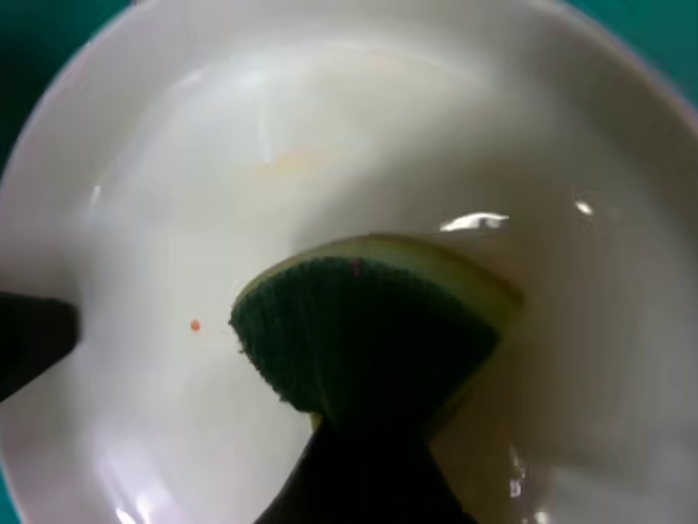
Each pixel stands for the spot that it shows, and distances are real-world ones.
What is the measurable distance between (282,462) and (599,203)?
100 millimetres

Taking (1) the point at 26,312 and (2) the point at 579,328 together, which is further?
(1) the point at 26,312

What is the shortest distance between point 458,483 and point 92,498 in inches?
4.43

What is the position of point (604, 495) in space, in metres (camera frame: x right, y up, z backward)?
(0.052, -0.047, -0.093)

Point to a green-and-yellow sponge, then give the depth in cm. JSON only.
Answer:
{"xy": [356, 328], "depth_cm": 8.8}

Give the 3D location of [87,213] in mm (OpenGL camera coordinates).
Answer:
(-73, 14, -135)

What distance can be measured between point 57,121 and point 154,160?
0.077 feet

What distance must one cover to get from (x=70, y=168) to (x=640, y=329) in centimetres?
14.0

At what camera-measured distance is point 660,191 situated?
0.282 ft

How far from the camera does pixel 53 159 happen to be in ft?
0.401

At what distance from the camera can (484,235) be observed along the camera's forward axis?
0.098 metres

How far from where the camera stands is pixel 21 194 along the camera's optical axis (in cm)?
12.3

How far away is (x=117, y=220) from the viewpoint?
0.135 meters

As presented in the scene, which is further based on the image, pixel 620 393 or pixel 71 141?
pixel 71 141

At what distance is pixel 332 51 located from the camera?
0.350 ft

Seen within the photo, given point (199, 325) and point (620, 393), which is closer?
point (620, 393)

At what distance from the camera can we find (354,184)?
110 millimetres

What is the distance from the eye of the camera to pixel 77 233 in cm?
13.6

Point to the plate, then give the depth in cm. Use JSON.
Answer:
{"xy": [339, 131], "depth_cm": 11.0}
